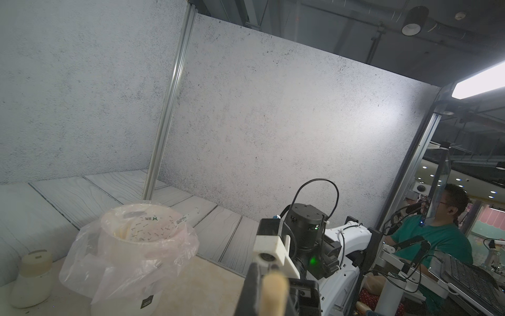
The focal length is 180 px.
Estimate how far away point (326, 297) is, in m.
0.455
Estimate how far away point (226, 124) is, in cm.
77.7
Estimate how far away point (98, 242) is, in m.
0.374
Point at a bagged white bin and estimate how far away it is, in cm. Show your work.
Position in the image: (130, 252)
Edges: (87, 224), (165, 287)
Size in the image = sqrt((165 - 87)^2 + (287 - 224)^2) = 100 px
Physical size: about 21.6 cm
Distance from the camera = focal length * physical size / size in the image = 180 * 21.6 / 100 = 38.9 cm
